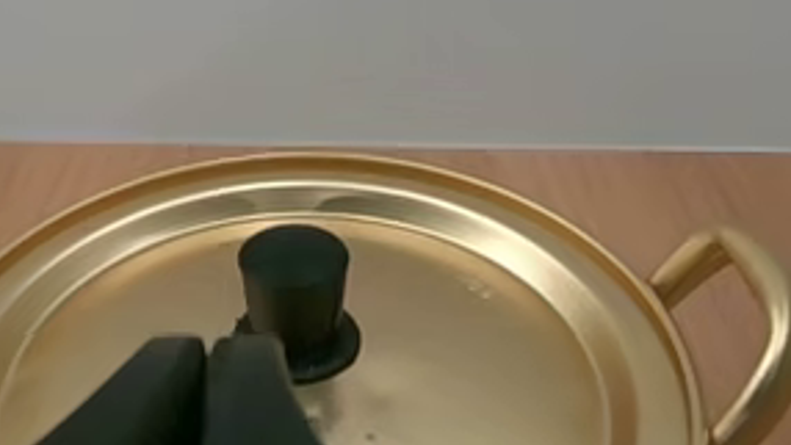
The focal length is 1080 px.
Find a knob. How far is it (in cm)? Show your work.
Location: (291, 291)
Edge pixels: (285, 224), (307, 383)
Apparent size = √((307 − 285)² + (383 − 224)²) = 161 px
True size ≈ 3.3 cm
Depth = focal length × true size / apparent size = 1080 × 3.3 / 161 = 22.1 cm
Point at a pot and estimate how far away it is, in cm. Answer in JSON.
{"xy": [781, 344], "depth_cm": 20.8}
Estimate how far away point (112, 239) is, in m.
0.28
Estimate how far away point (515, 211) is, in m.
0.28
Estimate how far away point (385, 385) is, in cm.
22.4
